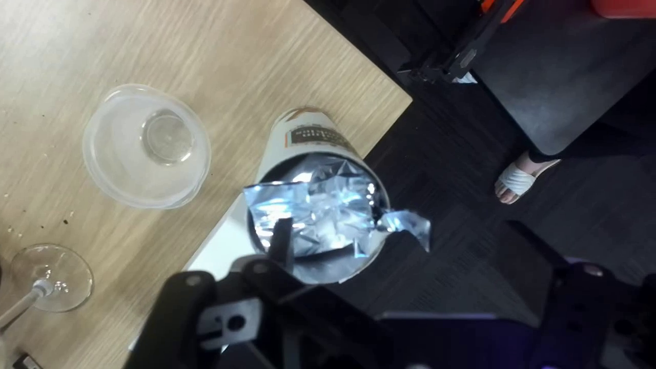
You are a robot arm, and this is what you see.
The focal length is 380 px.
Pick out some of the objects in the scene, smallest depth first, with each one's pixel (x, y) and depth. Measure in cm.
silver foil wrapper: [341, 214]; 18.0 cm
white paper sheet: [229, 241]; 33.2 cm
clear plastic container: [143, 146]; 35.3 cm
wine glass: [53, 278]; 39.3 cm
white sandal: [514, 179]; 116.6 cm

